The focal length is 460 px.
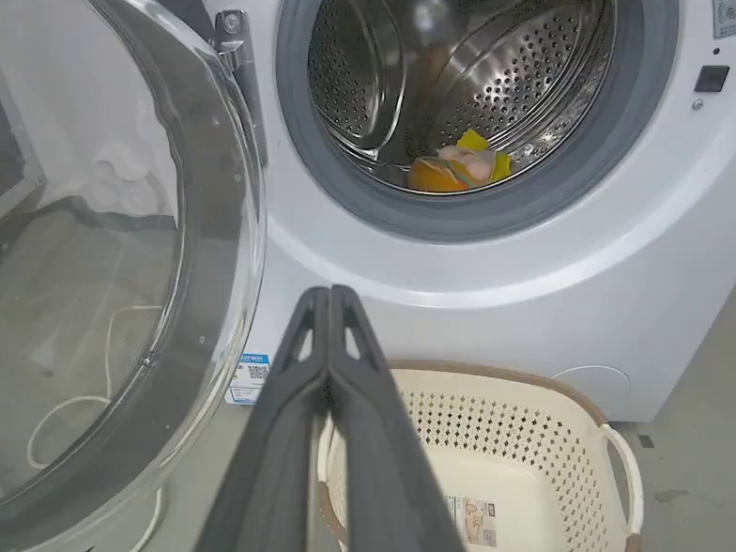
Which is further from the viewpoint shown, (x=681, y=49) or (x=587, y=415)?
(x=587, y=415)

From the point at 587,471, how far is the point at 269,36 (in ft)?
1.857

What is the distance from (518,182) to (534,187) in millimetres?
22

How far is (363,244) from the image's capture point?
526 mm

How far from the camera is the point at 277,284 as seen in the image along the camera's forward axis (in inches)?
21.31

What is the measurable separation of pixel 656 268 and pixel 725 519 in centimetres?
35.5

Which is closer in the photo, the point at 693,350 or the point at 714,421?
the point at 693,350

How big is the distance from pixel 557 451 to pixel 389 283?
0.986ft

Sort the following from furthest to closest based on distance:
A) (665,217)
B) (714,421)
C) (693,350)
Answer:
(714,421) > (693,350) > (665,217)

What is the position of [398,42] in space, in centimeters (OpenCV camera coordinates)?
(5.0, -38.1, 74.9)

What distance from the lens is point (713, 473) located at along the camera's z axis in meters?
0.636

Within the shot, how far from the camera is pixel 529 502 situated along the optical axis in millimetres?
601

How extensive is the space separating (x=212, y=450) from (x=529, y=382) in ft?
1.479

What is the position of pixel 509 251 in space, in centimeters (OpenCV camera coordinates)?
(15.6, -2.7, 52.1)

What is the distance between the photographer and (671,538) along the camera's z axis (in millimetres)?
571

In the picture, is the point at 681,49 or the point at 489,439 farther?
the point at 489,439

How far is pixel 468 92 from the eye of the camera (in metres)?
0.786

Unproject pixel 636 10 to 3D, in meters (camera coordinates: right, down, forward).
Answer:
(0.219, -0.216, 0.377)

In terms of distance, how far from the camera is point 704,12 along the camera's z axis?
1.226ft

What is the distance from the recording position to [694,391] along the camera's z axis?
0.745 meters

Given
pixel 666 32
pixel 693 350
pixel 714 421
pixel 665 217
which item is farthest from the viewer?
pixel 714 421

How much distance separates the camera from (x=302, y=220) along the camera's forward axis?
0.511 m

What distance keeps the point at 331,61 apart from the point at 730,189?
572mm
